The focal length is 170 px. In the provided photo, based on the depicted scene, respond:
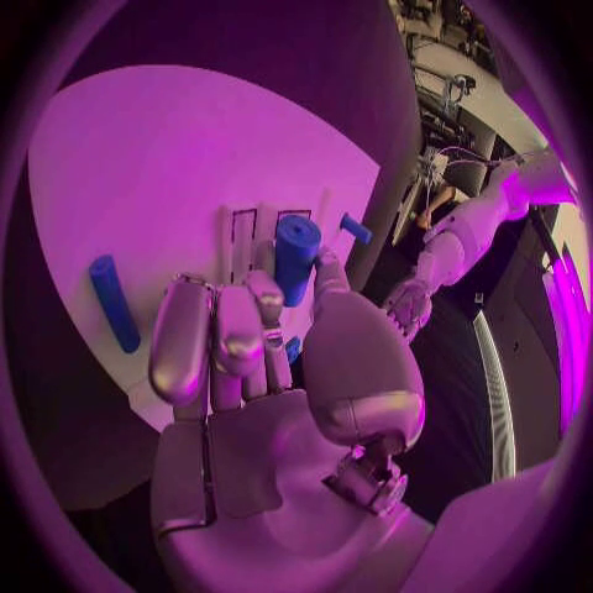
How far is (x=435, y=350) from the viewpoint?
1151mm

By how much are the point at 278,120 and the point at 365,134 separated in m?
0.15

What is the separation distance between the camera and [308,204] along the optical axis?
15.9 cm

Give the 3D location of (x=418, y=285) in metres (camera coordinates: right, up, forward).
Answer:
(0.276, 0.015, 0.305)

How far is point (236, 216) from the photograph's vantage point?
3.88 inches

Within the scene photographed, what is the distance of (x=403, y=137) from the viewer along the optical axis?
26.4 cm

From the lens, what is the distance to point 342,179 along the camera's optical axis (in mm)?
182

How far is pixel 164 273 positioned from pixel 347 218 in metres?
0.21

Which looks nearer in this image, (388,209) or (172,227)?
(172,227)

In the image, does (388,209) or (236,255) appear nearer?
(236,255)

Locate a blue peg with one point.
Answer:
(113,303)

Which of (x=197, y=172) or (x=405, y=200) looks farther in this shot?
(x=405, y=200)

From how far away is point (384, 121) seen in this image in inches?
7.26

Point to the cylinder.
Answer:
(297, 256)

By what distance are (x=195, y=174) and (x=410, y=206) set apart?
5.697ft

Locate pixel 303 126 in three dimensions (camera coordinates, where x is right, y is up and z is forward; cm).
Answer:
(0.9, 10.8, 10.8)

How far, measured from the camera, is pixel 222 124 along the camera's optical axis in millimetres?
71

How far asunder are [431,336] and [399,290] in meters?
1.44

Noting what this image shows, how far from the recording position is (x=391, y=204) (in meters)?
0.42
